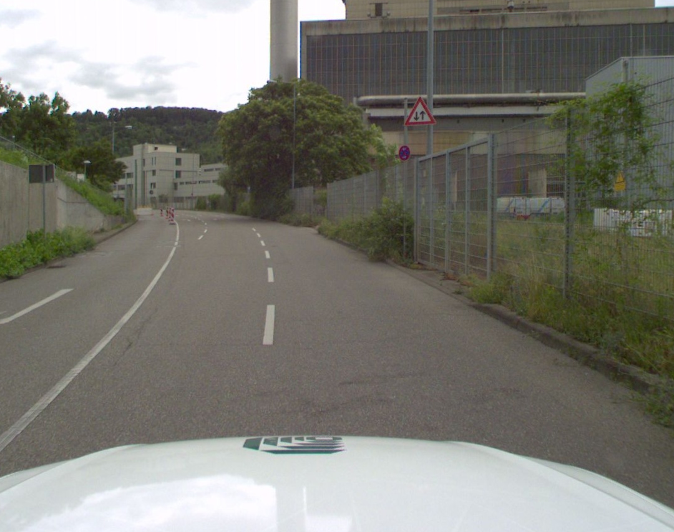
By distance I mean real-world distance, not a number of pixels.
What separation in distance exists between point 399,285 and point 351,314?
332cm

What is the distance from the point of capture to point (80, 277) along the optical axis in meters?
13.8

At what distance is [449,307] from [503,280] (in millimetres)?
904

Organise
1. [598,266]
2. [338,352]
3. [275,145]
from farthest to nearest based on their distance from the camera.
[275,145] > [598,266] > [338,352]

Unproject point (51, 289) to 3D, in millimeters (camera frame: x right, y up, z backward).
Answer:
(-5724, -450, -11686)

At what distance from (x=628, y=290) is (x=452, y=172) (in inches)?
253

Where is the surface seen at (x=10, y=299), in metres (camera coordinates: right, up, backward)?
(-5.92, -0.58, -10.55)

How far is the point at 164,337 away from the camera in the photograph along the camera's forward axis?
7.10m

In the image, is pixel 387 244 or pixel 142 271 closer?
pixel 142 271

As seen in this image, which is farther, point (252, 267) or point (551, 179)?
point (252, 267)

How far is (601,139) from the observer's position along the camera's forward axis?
275 inches

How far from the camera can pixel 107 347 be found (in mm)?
6655

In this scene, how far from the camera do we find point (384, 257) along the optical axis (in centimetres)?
1688

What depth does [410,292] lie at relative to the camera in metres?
11.2

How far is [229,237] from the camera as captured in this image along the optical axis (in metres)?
28.9

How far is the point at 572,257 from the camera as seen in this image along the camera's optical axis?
7.68 metres

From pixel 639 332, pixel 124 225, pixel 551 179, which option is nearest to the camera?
pixel 639 332

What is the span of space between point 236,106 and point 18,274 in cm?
3692

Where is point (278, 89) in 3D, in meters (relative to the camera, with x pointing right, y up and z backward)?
(-5.35, 15.31, -51.51)

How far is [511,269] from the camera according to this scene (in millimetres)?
9637

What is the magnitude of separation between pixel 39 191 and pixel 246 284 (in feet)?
44.9

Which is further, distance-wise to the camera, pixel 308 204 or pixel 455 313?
pixel 308 204

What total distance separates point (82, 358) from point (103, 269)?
1014cm
